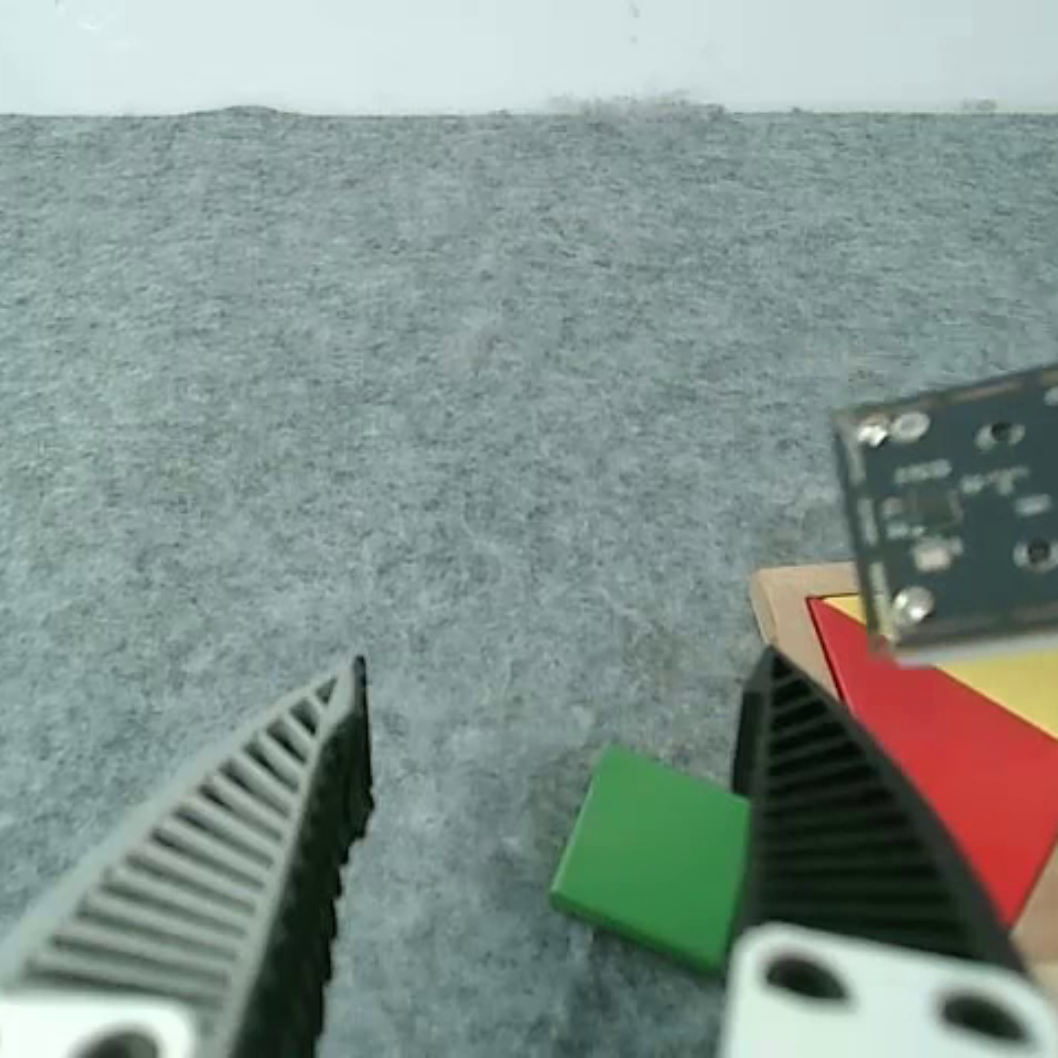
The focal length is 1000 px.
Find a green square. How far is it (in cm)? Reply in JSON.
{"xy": [655, 856], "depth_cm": 18.6}
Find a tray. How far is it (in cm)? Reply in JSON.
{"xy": [794, 600], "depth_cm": 22.1}
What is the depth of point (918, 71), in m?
0.330
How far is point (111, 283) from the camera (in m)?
0.289
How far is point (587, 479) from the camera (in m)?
0.247
